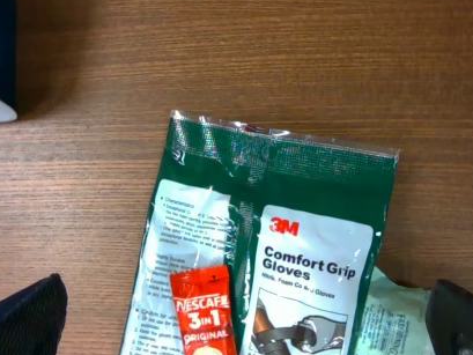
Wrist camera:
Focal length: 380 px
1. Which way is the green package near column 268, row 206 from the gripper, left or right? Answer in a sentence.
The green package near column 268, row 206 is positioned to the gripper's right.
2. How far into the scene is the green package near column 268, row 206, counting from the camera, in centimetres? Answer in a sentence.
In this image, the depth of the green package near column 268, row 206 is roughly 21.1 centimeters.
